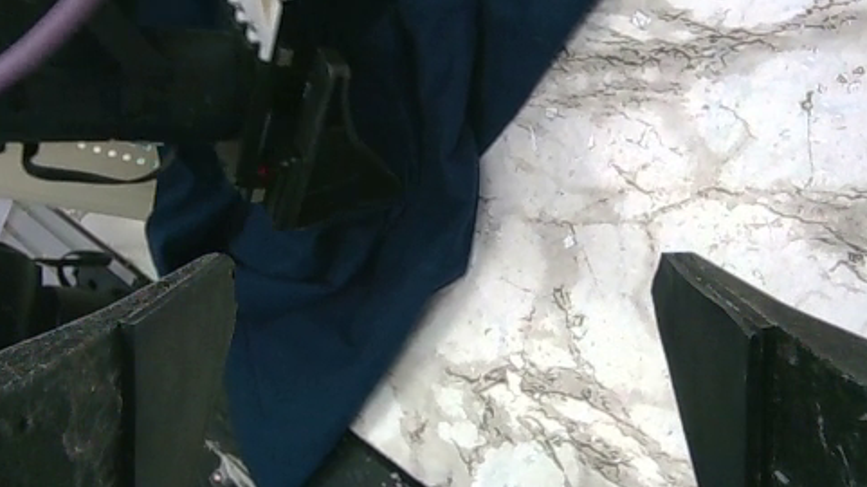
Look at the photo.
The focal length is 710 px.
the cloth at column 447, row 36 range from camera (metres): 0.392
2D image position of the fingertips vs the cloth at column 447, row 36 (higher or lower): lower
